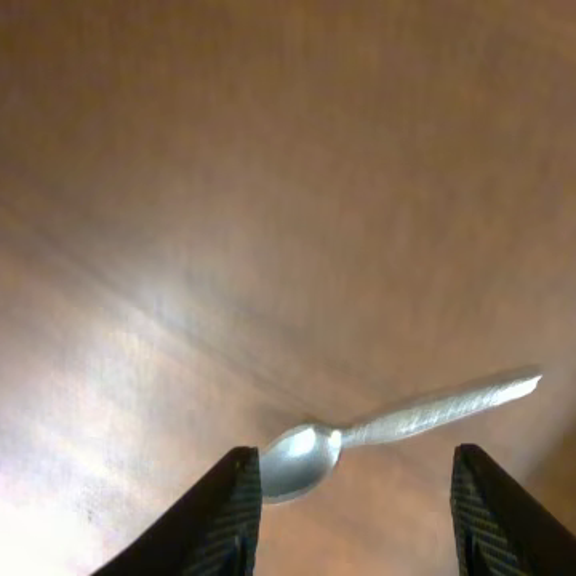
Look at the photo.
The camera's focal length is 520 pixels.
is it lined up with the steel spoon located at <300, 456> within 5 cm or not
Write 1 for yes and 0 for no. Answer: 0
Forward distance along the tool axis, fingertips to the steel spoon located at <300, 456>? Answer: roughly 0.113 m
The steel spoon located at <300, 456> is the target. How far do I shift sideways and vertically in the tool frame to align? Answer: 0.028 m left and 0.105 m down
